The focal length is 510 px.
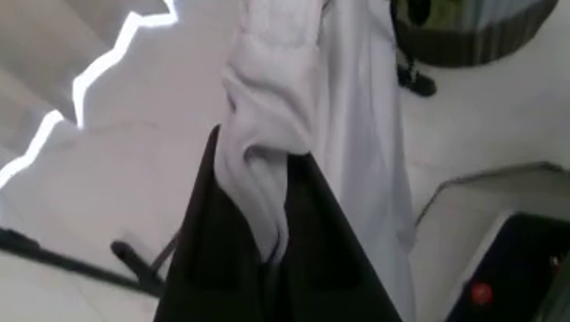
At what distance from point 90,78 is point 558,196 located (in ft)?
3.96

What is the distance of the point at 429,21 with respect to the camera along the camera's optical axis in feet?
2.73

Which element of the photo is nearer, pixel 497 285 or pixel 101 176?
pixel 497 285

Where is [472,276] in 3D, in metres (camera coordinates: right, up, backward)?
(0.260, -0.162, -0.762)

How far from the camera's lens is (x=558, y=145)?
1057 mm

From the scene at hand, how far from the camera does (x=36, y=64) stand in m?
1.29

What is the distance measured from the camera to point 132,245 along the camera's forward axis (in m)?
1.21

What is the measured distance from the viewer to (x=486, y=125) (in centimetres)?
110.6

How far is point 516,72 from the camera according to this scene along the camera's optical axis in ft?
3.72

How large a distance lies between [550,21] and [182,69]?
88.1 cm

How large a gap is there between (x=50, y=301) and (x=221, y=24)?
87.2cm

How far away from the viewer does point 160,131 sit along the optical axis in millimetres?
1323

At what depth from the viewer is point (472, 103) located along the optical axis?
3.705 ft

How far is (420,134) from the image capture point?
113.6 centimetres

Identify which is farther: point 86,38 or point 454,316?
point 86,38

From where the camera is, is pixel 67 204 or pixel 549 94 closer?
pixel 549 94

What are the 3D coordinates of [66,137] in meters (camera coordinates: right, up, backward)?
(-0.638, 0.067, -1.396)

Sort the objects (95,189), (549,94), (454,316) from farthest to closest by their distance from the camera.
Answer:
(95,189)
(549,94)
(454,316)

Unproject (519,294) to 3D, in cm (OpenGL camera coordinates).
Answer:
(31.4, -18.2, -74.5)

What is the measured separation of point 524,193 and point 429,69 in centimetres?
44.1

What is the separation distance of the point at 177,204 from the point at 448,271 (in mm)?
666

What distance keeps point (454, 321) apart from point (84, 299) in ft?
2.79

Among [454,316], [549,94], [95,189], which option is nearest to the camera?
[454,316]
